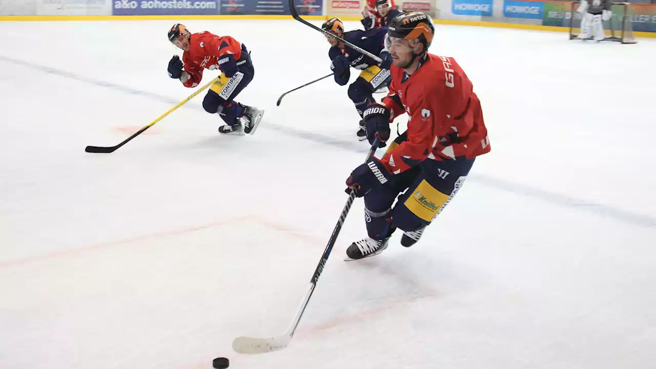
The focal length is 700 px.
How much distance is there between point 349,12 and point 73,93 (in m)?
12.3

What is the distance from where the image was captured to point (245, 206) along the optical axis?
3.44m

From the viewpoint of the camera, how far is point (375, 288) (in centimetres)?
252

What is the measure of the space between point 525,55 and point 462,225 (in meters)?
8.13

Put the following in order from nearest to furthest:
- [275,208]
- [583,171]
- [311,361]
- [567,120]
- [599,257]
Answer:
[311,361], [599,257], [275,208], [583,171], [567,120]

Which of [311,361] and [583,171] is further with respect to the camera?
[583,171]

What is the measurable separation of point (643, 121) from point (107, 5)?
1179 cm

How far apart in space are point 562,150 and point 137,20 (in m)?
12.2

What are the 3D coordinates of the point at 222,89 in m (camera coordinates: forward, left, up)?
(4.81, 0.73, 0.65)

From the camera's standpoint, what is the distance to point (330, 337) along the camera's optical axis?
2125 mm

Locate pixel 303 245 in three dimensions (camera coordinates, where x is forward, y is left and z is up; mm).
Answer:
(2920, 104, -256)

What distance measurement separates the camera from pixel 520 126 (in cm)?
560

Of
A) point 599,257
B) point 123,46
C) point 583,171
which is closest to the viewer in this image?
point 599,257

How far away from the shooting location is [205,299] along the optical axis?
2.36 meters

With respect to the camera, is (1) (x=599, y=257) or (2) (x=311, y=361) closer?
(2) (x=311, y=361)

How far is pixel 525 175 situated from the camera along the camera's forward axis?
13.7ft

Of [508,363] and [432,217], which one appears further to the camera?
[432,217]

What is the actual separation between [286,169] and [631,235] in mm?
1929

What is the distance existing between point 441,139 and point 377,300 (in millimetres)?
611

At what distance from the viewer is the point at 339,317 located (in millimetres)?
2273

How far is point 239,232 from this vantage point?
10.1 ft

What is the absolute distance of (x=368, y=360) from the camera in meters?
2.00

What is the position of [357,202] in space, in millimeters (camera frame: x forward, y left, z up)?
(3564, -150, -90)
